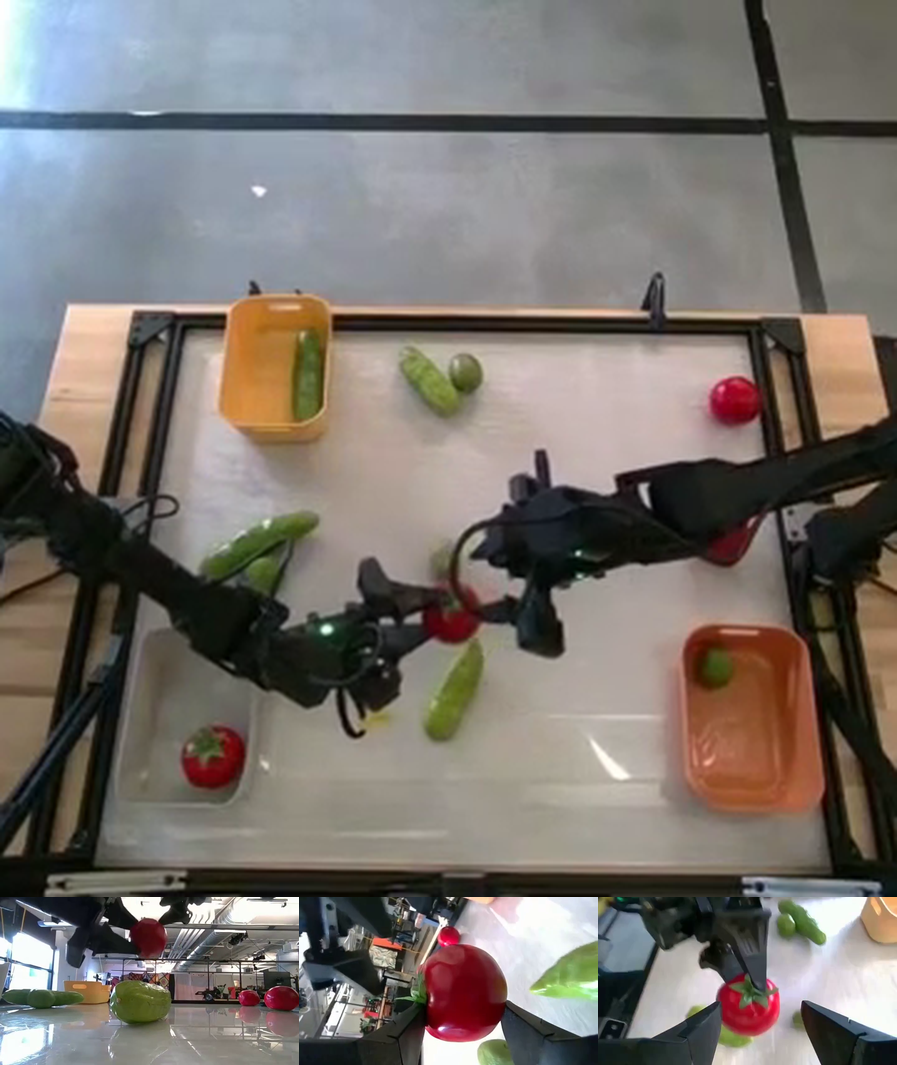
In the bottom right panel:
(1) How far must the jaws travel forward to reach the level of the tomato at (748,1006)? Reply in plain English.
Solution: Looking down the gripper's axis, the fingertips are behind the tomato at (748,1006) by 1.2 inches.
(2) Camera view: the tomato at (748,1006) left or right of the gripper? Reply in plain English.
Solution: In this image, the tomato at (748,1006) sits on the gripper's left.
